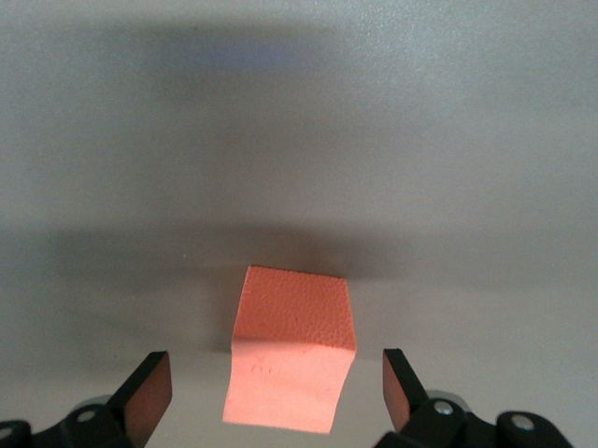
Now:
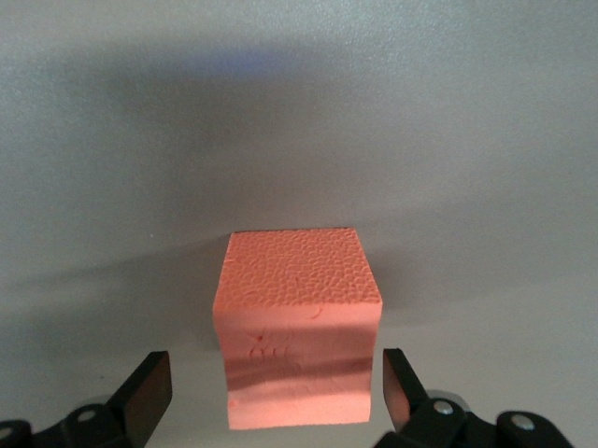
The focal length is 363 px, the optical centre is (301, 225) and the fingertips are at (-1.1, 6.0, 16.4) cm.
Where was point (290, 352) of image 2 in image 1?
[281, 373]
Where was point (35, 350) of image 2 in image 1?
[64, 327]
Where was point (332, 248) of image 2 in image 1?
[325, 296]
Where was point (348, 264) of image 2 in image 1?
[336, 313]
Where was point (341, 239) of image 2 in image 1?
[334, 288]
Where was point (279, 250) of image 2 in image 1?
[285, 290]
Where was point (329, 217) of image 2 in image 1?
[328, 267]
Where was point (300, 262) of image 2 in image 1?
[300, 304]
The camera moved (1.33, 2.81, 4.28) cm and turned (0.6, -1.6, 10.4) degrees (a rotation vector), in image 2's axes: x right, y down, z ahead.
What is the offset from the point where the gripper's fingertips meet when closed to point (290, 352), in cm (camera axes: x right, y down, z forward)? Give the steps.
Match in image 1: (281, 373)
Lens distortion: small
Without the rotation = (281, 373) rotated by (-0.6, 1.6, -10.4) degrees = (319, 378)
Parallax in x = 319 - 290 = 29 px
Pixels from centre = 319 - 301 = 18 px
Depth = (focal length * move right - pixels from centre * move ahead) / parallax = (363 * 1.33 - 18 * 4.28) / 29 = (482.79 - 77.04) / 29 = 405.75 / 29 = 14.0 cm
Right of the camera = (x - centre x) * depth / focal length = (290 - 301) * 14.0 / 363 = -0.4 cm
Down from the camera = (y - centre y) * depth / focal length = (352 - 225) * 14.0 / 363 = 4.9 cm
Offset = (right, down, depth) - fingertips = (-0.4, 4.9, 14.0) - (-1.1, 6.0, 16.4) = (0.7, -1.1, -2.4) cm
Is that point where the fingertips would close? maybe
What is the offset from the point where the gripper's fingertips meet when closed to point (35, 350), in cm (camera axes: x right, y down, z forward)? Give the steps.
Match in image 1: (64, 327)
Lens distortion: small
Without the rotation = (64, 327) rotated by (-0.6, 1.6, -10.4) degrees = (100, 369)
Parallax in x = 100 - 35 = 65 px
Pixels from centre = 100 - 301 = -201 px
Depth = (focal length * move right - pixels from centre * move ahead) / parallax = (363 * 1.33 - (-201) * 4.28) / 65 = (482.79 - (-860.28)) / 65 = 1343.07 / 65 = 20.7 cm
Right of the camera: about -15.4 cm
Down from the camera: about 7.2 cm
Offset = (right, down, depth) - fingertips = (-15.4, 7.2, 20.7) - (-1.1, 6.0, 16.4) = (-14.3, 1.2, 4.3) cm
Is that point where the fingertips would close? no
